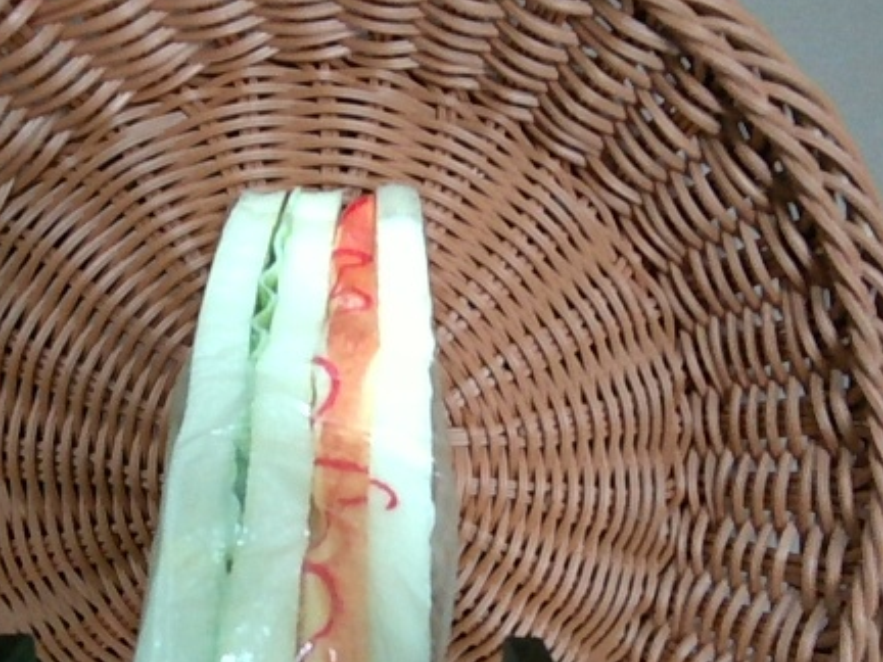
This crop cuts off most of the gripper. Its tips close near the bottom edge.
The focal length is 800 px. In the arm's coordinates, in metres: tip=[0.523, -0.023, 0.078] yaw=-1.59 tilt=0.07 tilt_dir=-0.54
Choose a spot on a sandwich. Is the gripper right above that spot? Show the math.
Sandwich: pixel (301, 569)
Spot straight below the gripper: (275, 648)
Gap right in the image ≈ 0.006 m
Gap up in the image ≈ 0.025 m
Image right, in the arm's axes = (cos(yaw), sin(yaw)) = (cos(-1.59), sin(-1.59)) = (-0.019, -1.000)
Image up, in the arm's axes = (-sin(yaw), cos(yaw)) = (1.000, -0.019)
Move = gap right * image right + gap up * image up = 0.006 * (-0.019, -1.000) + 0.025 * (1.000, -0.019) = (0.025, -0.006) m
Target = tip + move = (0.523, -0.023) + (0.025, -0.006) = (0.548, -0.029) m
Distance to move = sqrt(0.025^2 + (-0.006)^2) = 0.026 m
Lined up (within 0.02 m)? 0.026 >= 0.02, so no
